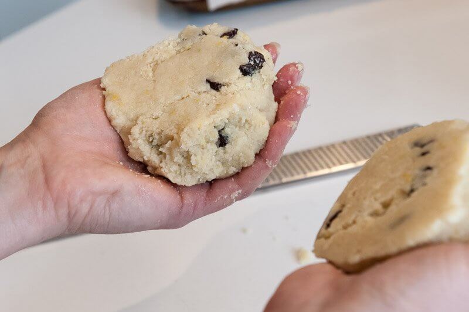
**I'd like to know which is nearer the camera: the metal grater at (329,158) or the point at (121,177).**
The point at (121,177) is nearer the lens.

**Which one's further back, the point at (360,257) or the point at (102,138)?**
The point at (102,138).

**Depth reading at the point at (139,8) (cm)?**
I'd say 59.3 centimetres.

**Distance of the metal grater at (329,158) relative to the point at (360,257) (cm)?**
About 18.7 centimetres.

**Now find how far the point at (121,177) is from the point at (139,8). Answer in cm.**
Approximately 28.5 centimetres.

